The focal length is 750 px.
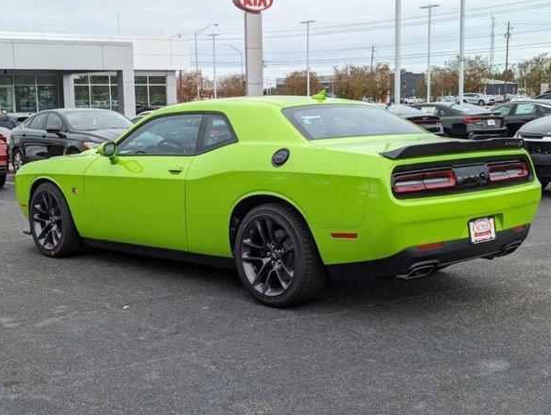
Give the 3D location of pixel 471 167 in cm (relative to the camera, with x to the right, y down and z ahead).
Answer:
(135, -28, 519)

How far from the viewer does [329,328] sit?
4.91 meters

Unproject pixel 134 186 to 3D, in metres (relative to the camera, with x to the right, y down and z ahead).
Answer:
(-1.19, -0.18, 6.35)

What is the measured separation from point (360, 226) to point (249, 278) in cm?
111

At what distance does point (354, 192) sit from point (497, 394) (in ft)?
5.24

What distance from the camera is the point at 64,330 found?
16.3 ft

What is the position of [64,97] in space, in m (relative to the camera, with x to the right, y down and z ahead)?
(-11.75, -6.15, 41.79)

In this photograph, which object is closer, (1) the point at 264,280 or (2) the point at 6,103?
(1) the point at 264,280

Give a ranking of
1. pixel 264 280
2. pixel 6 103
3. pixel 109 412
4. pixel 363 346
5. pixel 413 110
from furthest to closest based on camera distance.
1. pixel 6 103
2. pixel 413 110
3. pixel 264 280
4. pixel 363 346
5. pixel 109 412

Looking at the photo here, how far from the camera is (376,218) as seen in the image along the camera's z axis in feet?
15.6

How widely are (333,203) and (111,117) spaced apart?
11.1 m

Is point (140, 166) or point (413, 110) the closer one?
point (140, 166)

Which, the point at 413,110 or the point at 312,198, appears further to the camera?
the point at 413,110

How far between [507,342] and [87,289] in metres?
3.30

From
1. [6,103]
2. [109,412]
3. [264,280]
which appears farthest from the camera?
[6,103]

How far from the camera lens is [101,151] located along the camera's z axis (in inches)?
267

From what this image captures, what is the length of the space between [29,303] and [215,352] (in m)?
1.91

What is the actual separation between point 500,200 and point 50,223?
4324 millimetres

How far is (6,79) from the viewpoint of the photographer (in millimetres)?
40089

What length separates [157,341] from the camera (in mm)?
4718

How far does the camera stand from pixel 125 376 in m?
4.12

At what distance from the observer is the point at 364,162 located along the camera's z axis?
4.84 meters

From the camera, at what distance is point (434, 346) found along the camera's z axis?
4531mm
